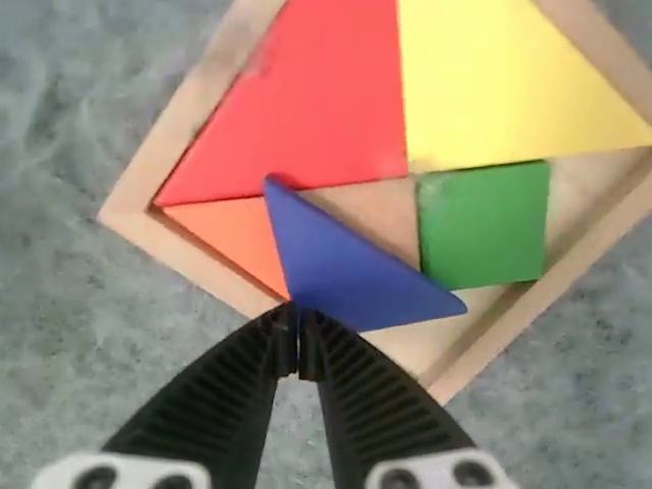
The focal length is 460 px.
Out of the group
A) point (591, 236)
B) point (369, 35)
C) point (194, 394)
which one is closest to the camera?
point (194, 394)

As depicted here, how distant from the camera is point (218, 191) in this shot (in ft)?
0.407

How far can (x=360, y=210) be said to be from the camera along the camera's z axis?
12.9 cm

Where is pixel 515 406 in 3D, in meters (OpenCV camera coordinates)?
(0.064, 0.057, 0.164)

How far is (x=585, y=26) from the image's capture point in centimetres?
11.8

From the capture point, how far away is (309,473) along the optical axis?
16.9cm

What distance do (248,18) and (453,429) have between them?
0.103 meters

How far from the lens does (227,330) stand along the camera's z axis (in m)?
0.148

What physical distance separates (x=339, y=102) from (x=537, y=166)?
57 millimetres

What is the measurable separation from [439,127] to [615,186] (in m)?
0.058

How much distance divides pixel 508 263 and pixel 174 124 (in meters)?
0.101

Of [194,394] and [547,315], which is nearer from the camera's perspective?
[194,394]

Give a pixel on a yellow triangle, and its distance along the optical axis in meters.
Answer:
[499, 72], 0.119 meters

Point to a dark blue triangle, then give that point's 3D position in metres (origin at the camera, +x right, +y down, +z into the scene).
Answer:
(346, 269), at (0.003, 0.007, 0.129)

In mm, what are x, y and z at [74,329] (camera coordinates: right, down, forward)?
(-82, 27, 146)

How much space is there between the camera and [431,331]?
14.9cm

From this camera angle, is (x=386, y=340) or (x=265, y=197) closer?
(x=265, y=197)

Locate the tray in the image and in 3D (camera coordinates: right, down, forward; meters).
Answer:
(132,219), at (-0.056, -0.007, 0.127)

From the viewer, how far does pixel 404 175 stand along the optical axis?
0.126m

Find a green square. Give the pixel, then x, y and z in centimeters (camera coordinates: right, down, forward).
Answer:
[485,225], at (4.3, -0.6, 13.1)

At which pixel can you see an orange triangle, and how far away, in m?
[229,239], 0.130 m

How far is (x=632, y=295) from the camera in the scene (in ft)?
0.492

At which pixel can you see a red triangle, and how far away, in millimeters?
(307, 101), 117 millimeters
